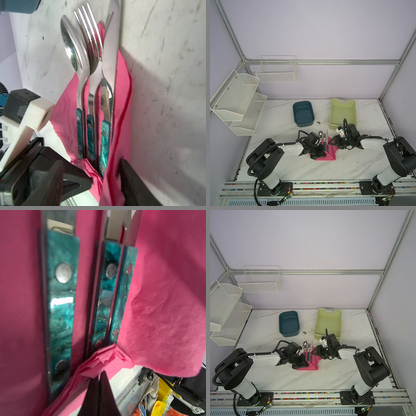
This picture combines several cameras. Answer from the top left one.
to point at the utensils located at (92,53) how must the gripper move in left right and up down
I need it in cm. Leave out the unit. Use signs: + is right and down.
=> (+0.5, -7.4)
Give the along-axis distance from the fingertip plane to the utensils located at (92,53). I need it in cm. Leave out the unit.
=> 6.4
